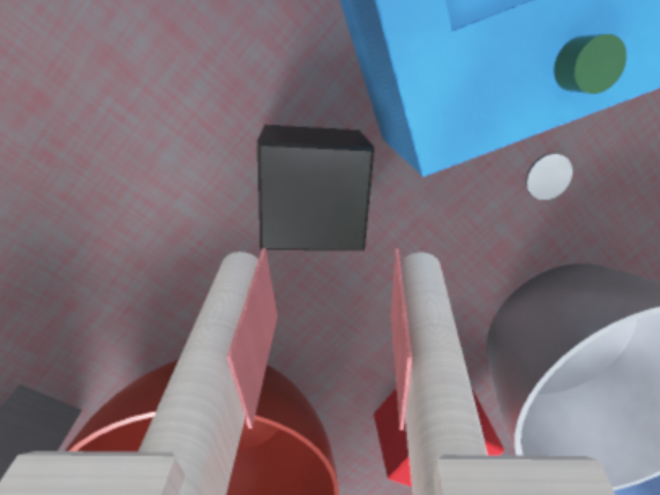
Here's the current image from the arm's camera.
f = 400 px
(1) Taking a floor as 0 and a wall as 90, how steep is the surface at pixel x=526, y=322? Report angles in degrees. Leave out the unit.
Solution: 76
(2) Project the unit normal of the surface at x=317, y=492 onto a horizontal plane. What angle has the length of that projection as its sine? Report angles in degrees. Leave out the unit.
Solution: 79
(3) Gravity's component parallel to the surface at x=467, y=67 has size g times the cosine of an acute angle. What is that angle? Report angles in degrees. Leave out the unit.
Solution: 90
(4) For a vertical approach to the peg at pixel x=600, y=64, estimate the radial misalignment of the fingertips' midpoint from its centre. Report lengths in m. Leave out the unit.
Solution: 0.086
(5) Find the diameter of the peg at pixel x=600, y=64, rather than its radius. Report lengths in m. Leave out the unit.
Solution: 0.014
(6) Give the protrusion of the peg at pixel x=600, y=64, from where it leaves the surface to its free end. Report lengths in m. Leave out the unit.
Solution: 0.009
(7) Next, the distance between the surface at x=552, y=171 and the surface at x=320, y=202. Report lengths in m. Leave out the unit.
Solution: 0.120
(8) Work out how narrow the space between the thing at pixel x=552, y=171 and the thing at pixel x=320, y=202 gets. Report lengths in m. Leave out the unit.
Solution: 0.084
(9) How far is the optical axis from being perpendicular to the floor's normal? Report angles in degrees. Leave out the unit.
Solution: 65
